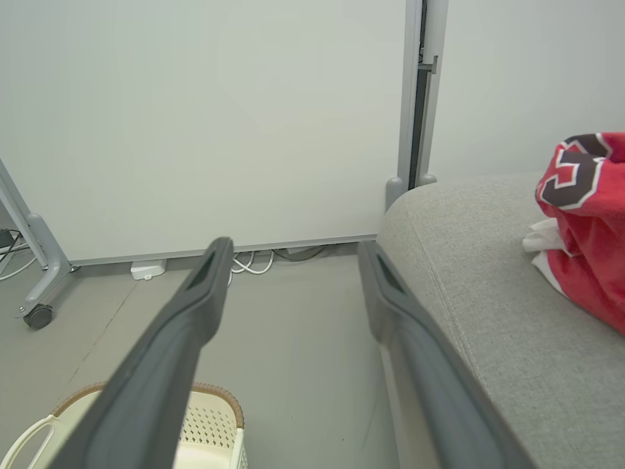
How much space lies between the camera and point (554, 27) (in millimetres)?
599

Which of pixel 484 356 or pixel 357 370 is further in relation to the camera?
pixel 357 370

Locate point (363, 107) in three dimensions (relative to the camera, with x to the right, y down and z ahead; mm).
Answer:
(110, -275, 690)

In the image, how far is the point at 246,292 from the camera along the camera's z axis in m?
0.837

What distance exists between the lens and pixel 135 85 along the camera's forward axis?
0.644 metres

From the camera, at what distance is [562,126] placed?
71.4 cm

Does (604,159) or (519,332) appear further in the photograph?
(519,332)

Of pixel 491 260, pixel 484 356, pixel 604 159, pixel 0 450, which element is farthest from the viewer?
pixel 0 450

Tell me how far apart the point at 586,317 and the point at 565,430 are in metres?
0.097

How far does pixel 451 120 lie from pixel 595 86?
29.9 cm

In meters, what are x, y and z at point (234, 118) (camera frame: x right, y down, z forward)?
(-0.174, -0.257, 0.691)

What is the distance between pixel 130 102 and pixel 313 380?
2.277 feet

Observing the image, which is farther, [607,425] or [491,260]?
[491,260]

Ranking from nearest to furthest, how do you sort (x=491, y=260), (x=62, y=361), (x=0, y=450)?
(x=491, y=260) → (x=0, y=450) → (x=62, y=361)

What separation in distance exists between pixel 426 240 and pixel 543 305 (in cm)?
14.8

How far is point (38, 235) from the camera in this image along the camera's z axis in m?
0.824

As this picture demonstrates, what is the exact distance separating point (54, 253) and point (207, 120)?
0.615 m

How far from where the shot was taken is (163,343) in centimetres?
6.9

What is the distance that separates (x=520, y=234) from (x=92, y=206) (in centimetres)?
92.3

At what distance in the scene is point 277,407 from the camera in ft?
1.891

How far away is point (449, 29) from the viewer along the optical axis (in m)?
0.607

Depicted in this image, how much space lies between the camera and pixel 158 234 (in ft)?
2.789

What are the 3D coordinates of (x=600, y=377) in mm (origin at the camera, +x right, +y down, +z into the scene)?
(195, 97, 213)
